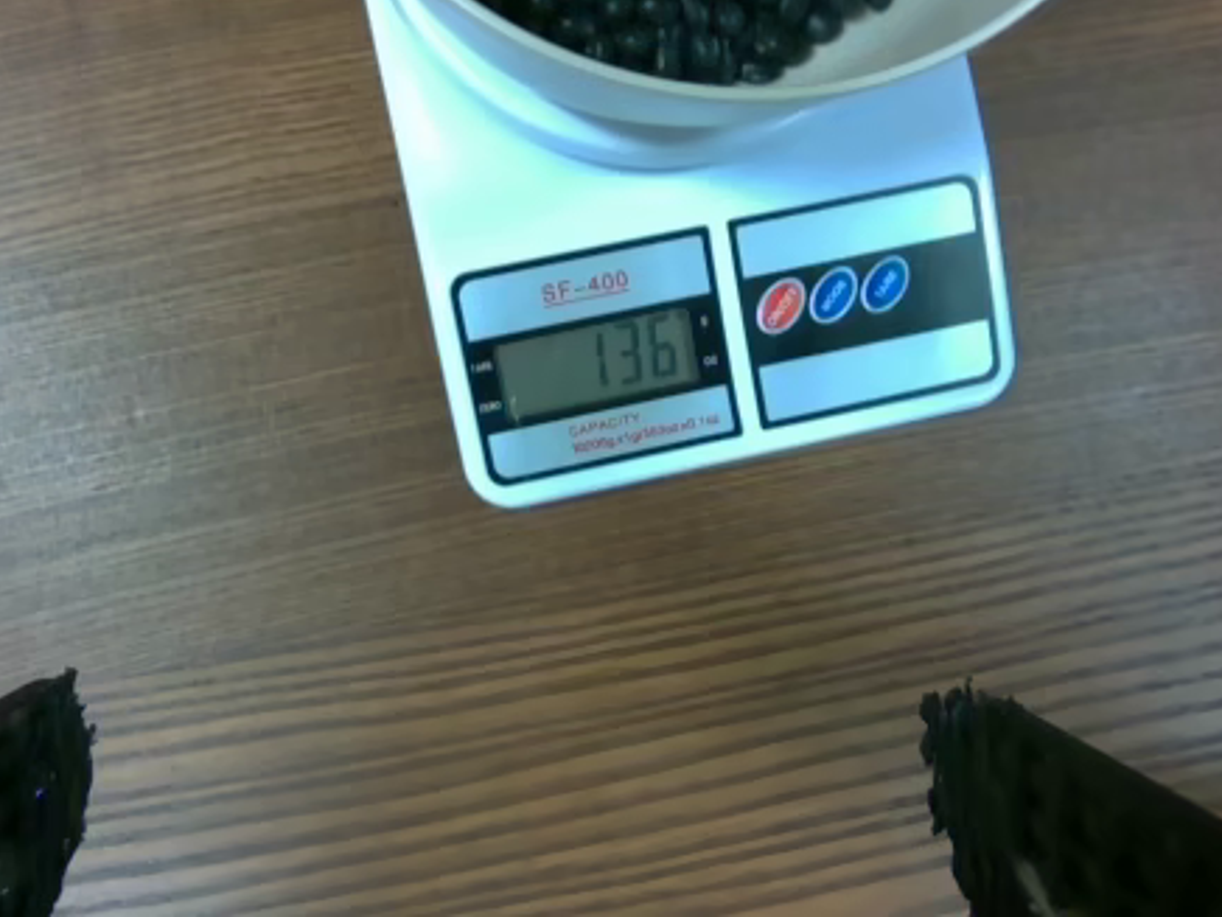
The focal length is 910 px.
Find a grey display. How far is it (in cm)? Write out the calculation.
Location: (595, 365)
Endpoints: (503, 386), (692, 342)
Apparent span = √((692 − 503)² + (386 − 342)²) = 194 px
Real span ≈ 5.0 cm
Depth = focal length × real span / apparent span = 910 × 5.0 / 194 = 23.5 cm
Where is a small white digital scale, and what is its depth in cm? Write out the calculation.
Location: (732, 309)
Endpoints: (413, 218), (976, 102)
Apparent span = √((976 − 413)² + (218 − 102)²) = 575 px
Real span ≈ 15.0 cm
Depth = focal length × real span / apparent span = 910 × 15.0 / 575 = 23.7 cm
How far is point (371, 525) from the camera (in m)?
0.25
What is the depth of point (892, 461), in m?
0.26
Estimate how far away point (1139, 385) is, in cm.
26.4
